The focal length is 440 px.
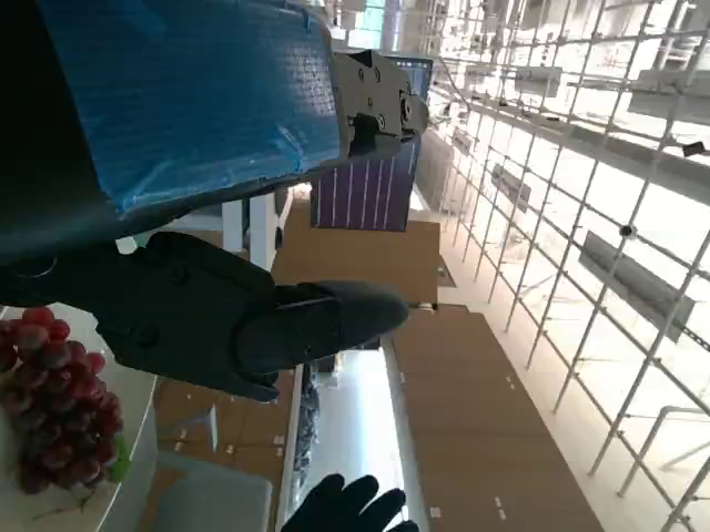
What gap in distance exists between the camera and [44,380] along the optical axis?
0.291 m

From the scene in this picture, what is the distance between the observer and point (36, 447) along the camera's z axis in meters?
0.309

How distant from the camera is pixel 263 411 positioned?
2307 mm

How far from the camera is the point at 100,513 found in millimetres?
332

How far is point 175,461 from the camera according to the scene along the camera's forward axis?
1.429 meters

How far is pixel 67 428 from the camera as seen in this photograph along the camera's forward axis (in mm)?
311

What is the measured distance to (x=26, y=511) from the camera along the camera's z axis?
312mm

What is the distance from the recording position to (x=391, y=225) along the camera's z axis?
1564 millimetres
